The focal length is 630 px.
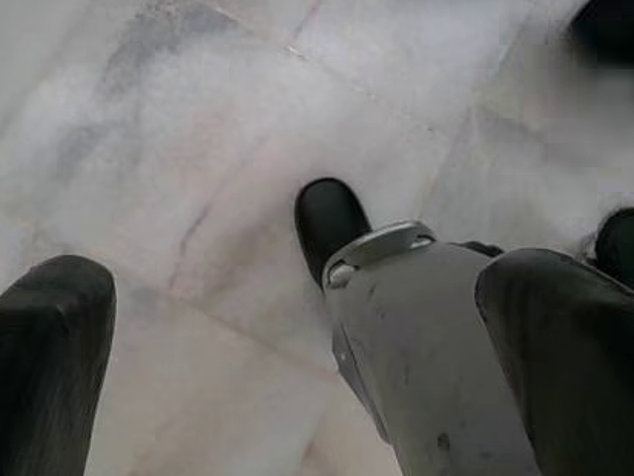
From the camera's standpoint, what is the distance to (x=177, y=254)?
0.639m

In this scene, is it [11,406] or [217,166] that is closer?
[11,406]

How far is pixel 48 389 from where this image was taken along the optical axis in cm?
6.5

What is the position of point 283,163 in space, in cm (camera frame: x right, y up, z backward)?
(-3.5, 7.5, -63.6)

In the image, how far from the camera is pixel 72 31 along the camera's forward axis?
61.3 centimetres

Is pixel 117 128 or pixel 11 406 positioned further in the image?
pixel 117 128

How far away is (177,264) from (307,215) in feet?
0.473

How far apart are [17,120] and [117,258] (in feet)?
0.571

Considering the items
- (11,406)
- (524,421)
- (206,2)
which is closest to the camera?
(11,406)

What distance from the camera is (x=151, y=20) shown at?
24.27 inches

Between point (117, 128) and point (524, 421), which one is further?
point (117, 128)

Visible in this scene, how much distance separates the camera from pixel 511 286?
10.0cm

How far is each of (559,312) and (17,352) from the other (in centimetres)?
6.6

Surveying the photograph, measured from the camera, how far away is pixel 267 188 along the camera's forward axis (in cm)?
63.8

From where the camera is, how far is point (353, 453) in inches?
26.30

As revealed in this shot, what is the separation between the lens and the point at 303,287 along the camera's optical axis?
2.128 ft

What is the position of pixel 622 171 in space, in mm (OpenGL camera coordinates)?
(307, 68, -665)

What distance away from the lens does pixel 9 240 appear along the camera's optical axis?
0.629 metres

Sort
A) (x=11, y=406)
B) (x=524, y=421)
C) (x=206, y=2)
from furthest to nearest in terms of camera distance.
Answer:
(x=206, y=2), (x=524, y=421), (x=11, y=406)

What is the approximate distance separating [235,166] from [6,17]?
276 millimetres

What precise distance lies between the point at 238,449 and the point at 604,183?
0.466m

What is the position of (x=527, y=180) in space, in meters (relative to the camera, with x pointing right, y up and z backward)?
(0.211, 0.058, -0.656)
